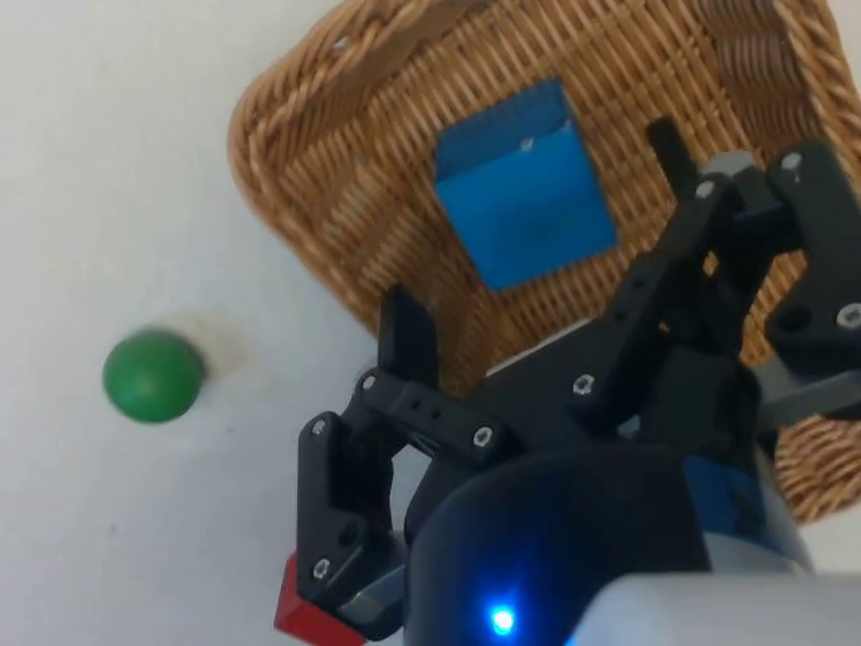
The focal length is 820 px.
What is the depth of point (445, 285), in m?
0.350
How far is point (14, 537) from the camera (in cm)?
49.3
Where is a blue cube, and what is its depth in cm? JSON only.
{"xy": [523, 183], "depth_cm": 27.3}
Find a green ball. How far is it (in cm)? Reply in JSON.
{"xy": [155, 376], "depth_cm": 37.3}
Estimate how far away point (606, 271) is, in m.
0.358
